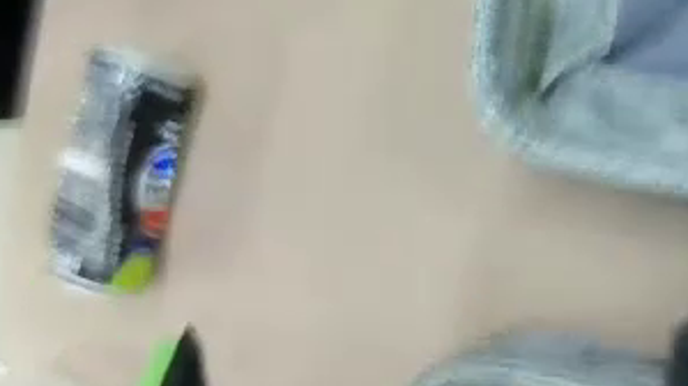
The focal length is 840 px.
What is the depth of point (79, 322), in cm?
41.5
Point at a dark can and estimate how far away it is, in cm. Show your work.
Position in the image: (120, 155)
Edges: (95, 288), (142, 59)
Size in the image = √((142 - 95)² + (288 - 59)²) = 234 px
True size ≈ 10.6 cm
Distance = focal length · true size / size in the image = 840 · 10.6 / 234 = 38.1 cm
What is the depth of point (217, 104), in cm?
39.1
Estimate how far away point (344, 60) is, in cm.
36.7
